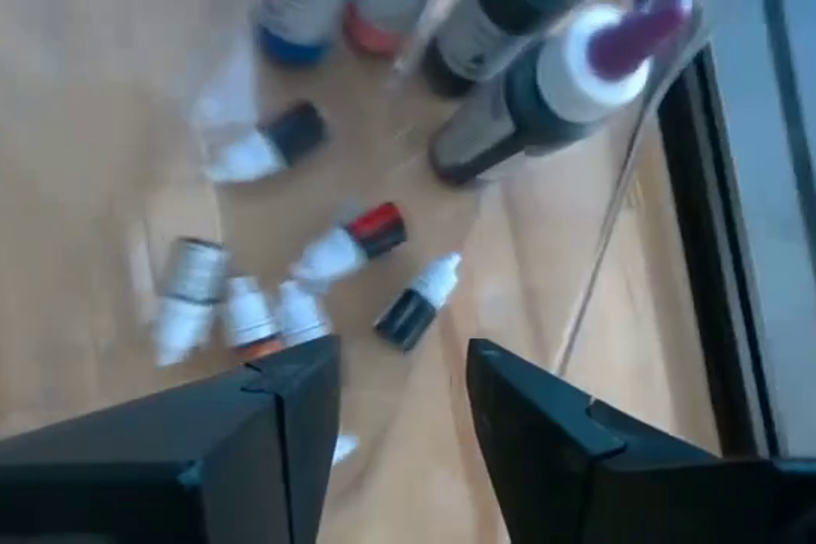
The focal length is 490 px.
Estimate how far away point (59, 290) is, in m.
0.18
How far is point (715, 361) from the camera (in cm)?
24.3
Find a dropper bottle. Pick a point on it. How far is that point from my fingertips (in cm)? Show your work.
Where the fingertips would meet: pixel (411, 357), depth: about 10.9 cm
Dropper bottle: pixel (578, 76), depth: about 12.8 cm
Forward = object depth - fingertip depth = 12.8 - 10.9 = 1.9 cm
Right of the fingertips: about 4.6 cm
Down from the fingertips: about -7.0 cm
Distance = sqrt(forward^2 + right^2 + down^2) = sqrt(1.9^2 + 4.6^2 + (-7.0)^2) = 8.6 cm
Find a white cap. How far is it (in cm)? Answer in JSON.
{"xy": [437, 280], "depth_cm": 20.3}
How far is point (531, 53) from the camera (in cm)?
14.3
